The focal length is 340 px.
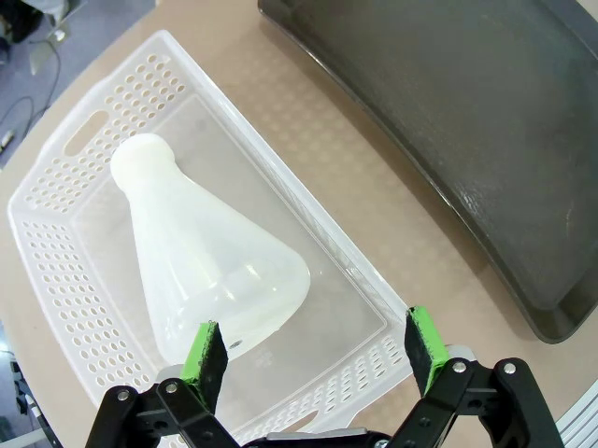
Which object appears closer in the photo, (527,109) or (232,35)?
(527,109)

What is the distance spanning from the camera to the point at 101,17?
1.325 m

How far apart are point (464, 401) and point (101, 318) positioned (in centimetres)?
27.8

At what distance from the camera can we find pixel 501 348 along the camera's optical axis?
21.7 cm

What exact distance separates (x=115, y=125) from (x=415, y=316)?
0.866ft

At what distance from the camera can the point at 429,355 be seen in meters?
0.103

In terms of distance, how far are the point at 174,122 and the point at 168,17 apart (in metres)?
0.138

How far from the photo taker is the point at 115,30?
1288 millimetres

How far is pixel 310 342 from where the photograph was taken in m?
0.240

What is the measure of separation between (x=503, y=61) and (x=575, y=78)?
0.085m

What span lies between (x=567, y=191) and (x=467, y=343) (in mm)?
152

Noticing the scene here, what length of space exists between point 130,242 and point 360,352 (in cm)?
21.3

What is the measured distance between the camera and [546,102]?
226 mm

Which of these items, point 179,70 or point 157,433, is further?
point 179,70

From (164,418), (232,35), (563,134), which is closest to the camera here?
(164,418)

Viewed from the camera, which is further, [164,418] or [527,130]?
[527,130]

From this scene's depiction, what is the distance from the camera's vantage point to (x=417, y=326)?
12.0 cm

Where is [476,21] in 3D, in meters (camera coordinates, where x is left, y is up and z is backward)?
(-0.165, 0.193, -0.243)

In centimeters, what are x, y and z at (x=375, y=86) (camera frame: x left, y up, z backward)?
(-6.1, 11.3, -25.0)

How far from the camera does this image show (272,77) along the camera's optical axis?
27.0 cm

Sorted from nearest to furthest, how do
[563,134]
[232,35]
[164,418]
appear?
[164,418], [563,134], [232,35]

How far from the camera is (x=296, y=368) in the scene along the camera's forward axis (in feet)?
0.786

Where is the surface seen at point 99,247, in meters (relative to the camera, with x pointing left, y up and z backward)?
(0.187, -0.018, -0.281)
